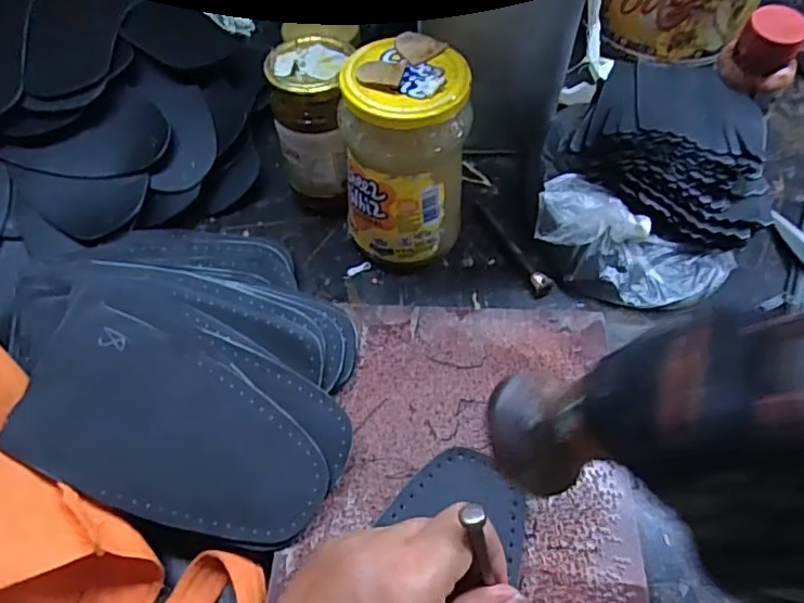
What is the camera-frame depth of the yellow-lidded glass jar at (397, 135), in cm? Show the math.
Edges: (404, 34), (404, 265)
True span across the line of sight ≈ 14.7 cm
Span in pixels = 265 - 34 = 231 px
Focal length ≈ 610 px
Distance = focal length * true span / span in pixels = 610 * 14.7 / 231 = 38.8 cm
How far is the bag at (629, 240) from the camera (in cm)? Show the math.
Edges: (539, 194), (722, 284)
True span across the line of sight ≈ 13.3 cm
Span in pixels = sqrt((722 - 539)^2 + (284 - 194)^2) = 204 px
Distance = focal length * true span / span in pixels = 610 * 13.3 / 204 = 39.8 cm
